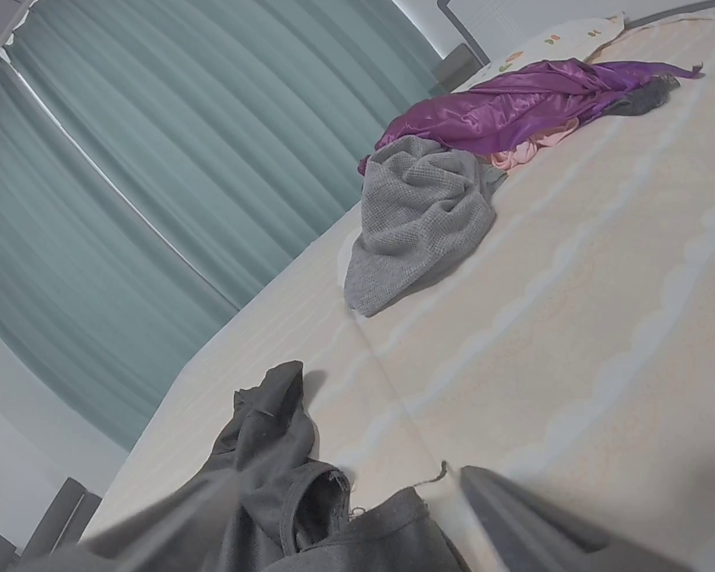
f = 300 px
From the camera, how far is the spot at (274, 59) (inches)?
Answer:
about 49.2 in
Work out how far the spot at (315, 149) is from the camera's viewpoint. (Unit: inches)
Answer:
about 55.4 in
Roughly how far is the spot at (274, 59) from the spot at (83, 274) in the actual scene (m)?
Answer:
about 1.578 m
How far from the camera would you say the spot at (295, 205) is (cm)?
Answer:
about 147.0 cm
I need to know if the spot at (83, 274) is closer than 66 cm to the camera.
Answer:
no
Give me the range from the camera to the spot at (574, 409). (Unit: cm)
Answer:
about 10.3 cm
